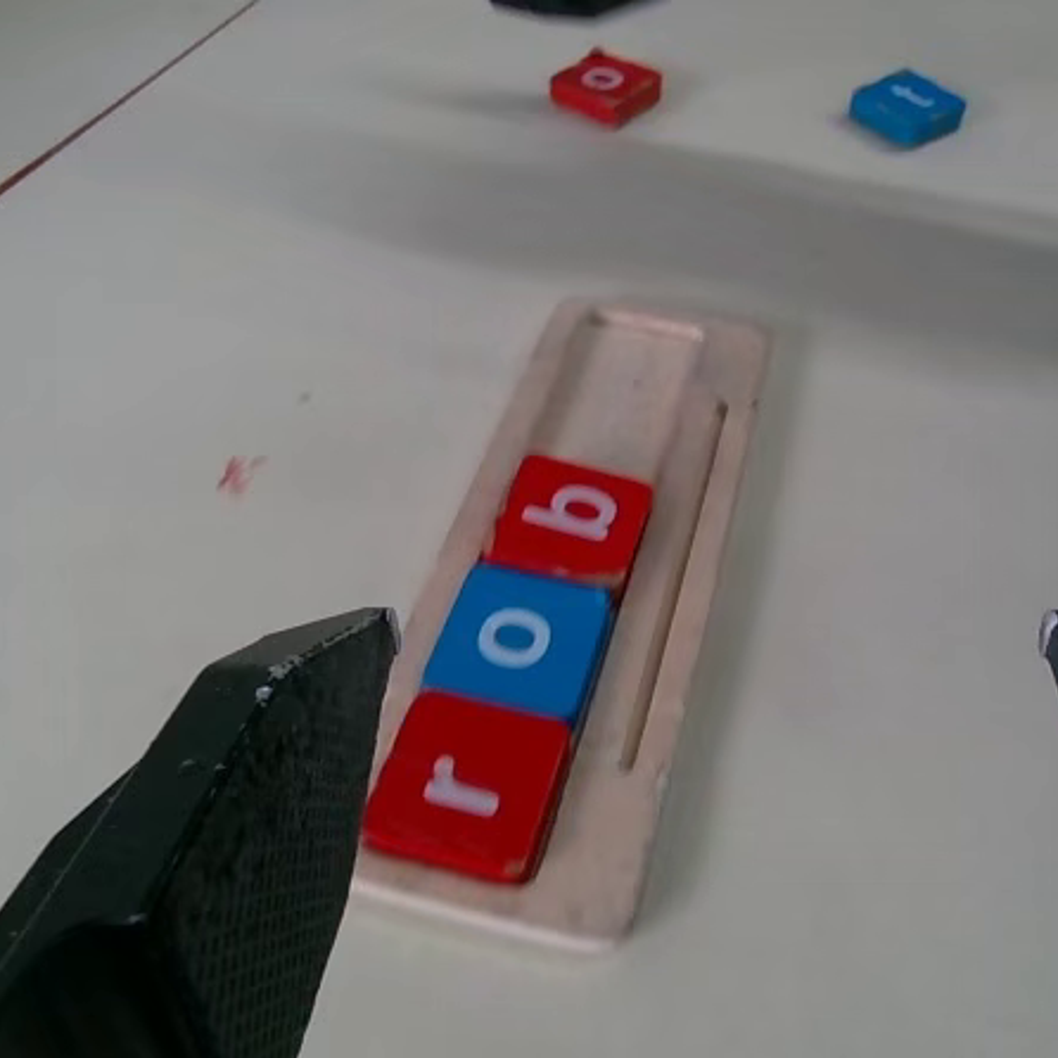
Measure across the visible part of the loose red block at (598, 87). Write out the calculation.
Physical span: about 3.4 cm
Edges: (558, 74), (652, 105)
Apparent span = sqrt((652 - 558)^2 + (105 - 74)^2) = 99 px
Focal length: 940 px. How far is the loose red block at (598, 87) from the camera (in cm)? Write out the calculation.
Depth = focal length * physical span / apparent span = 940 * 3.4 / 99 = 32.3 cm
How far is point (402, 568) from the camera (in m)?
0.198
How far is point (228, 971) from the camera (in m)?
0.064
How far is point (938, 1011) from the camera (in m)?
0.155
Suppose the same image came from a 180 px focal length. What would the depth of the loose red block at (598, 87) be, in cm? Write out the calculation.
Depth = focal length * physical span / apparent span = 180 * 3.4 / 99 = 6.2 cm
